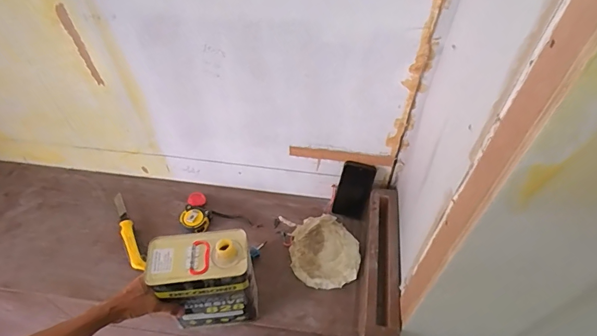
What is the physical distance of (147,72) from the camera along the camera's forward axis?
0.80 metres

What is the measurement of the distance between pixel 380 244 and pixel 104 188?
0.75 metres

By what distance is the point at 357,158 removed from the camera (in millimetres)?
912

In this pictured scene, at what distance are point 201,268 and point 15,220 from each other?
26.14 inches

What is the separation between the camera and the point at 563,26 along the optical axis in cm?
30.0

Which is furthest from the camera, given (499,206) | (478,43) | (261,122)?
(261,122)

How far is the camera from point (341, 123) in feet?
2.77

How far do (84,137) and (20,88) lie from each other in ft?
0.57

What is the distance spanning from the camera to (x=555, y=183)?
1.185 feet

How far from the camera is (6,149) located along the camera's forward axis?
1.10m

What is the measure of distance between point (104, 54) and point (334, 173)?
1.833 ft

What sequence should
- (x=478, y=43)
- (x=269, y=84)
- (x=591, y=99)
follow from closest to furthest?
(x=591, y=99)
(x=478, y=43)
(x=269, y=84)

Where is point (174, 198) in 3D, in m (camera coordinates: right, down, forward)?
(-0.333, 0.083, 1.056)

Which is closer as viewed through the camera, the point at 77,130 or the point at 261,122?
the point at 261,122

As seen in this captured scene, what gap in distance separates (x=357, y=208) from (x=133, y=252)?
0.57 m

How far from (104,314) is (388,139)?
2.064ft

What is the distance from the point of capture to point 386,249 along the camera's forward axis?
33.87 inches

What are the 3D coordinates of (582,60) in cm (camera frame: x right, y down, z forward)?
(20.1, -7.7, 27.0)

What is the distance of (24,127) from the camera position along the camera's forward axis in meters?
1.03

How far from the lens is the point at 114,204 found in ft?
3.34

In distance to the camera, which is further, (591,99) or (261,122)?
(261,122)

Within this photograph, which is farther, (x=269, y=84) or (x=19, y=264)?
(x=19, y=264)

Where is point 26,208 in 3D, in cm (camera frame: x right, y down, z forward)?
(-71.3, 10.5, 103.9)
